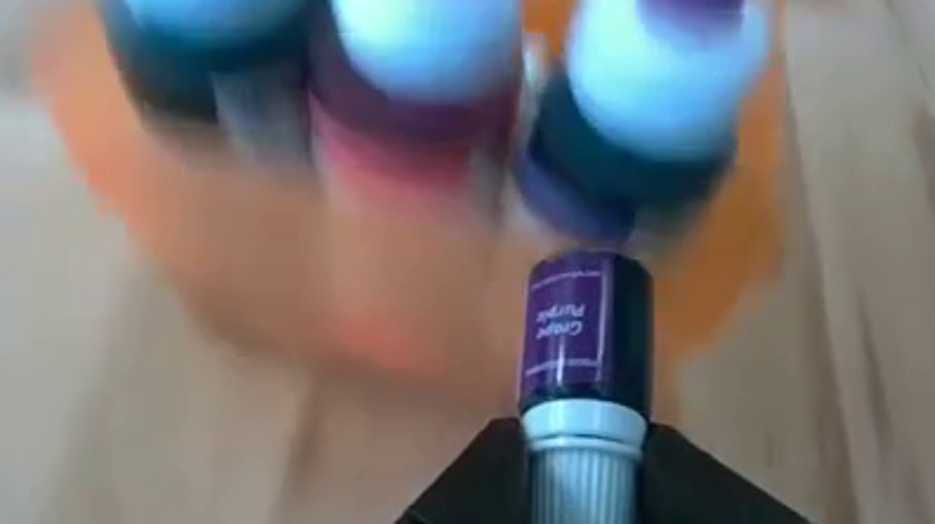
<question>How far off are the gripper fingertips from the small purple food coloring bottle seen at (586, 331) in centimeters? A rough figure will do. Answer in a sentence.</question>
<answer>The small purple food coloring bottle seen at (586, 331) is 2 cm away.</answer>
